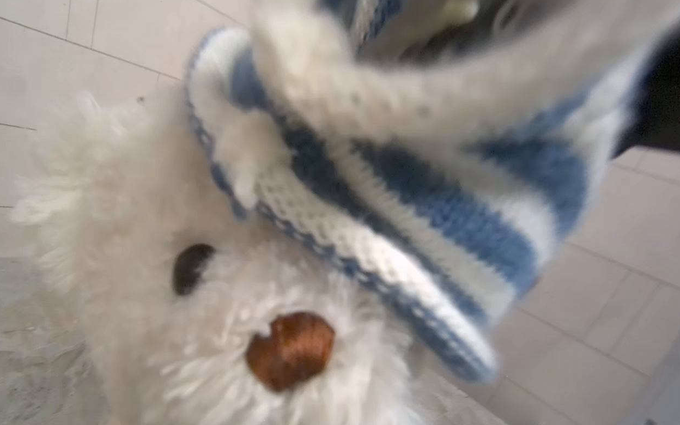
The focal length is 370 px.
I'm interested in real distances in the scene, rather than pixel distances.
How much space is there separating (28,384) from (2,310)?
13.5 centimetres

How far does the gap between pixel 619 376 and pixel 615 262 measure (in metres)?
0.18

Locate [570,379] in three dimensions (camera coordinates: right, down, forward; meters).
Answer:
(0.394, 0.278, 0.714)

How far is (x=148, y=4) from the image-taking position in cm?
58.5

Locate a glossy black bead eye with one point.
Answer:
(191, 269)

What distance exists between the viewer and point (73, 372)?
363 mm

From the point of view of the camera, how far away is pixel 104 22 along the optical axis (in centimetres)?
53.8

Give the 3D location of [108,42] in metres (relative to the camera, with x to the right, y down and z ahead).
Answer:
(-0.375, -0.257, 0.551)

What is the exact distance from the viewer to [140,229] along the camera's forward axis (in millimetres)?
81

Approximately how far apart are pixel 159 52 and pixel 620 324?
2.926 ft

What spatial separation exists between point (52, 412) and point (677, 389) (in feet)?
1.87

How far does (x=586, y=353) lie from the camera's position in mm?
705

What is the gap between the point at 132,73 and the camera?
599 millimetres

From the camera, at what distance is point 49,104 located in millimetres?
506

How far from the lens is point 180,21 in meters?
0.64
